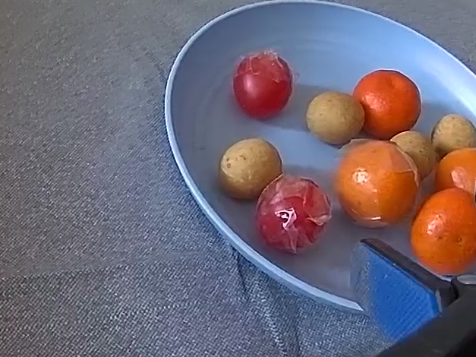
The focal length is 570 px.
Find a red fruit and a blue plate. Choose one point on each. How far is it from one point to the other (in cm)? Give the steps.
Red fruit: at (260, 77), depth ≈ 27.6 cm
Blue plate: at (328, 43), depth ≈ 32.8 cm
Difference in the image plane ≈ 5.5 cm
Depth difference = 32.8 − 27.6 = 5.2 cm
Total distance = √(difference in the image plane² + depth difference²) = √(5.5² + 5.2²) = 7.6 cm
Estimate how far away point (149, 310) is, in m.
0.209
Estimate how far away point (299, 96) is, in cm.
30.1
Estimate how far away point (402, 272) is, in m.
0.109
